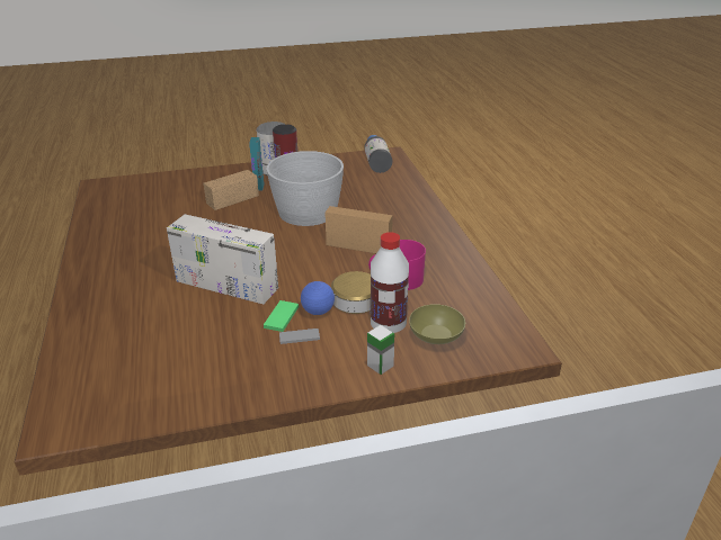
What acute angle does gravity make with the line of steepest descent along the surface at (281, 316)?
Roughly 89°.
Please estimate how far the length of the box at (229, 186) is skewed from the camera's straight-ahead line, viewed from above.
Roughly 52°.
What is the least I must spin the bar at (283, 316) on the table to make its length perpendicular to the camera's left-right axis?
Roughly 17°.
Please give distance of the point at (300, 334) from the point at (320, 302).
Roughly 6.3 centimetres.
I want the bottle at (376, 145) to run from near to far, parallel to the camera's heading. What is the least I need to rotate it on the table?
Roughly 7°.
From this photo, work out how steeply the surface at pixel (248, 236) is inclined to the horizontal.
Roughly 0°.
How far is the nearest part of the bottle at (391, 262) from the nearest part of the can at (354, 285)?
Roughly 0.9 centimetres.
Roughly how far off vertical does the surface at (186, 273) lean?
Roughly 0°.
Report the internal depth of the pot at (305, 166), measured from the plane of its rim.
Roughly 10.3 centimetres.
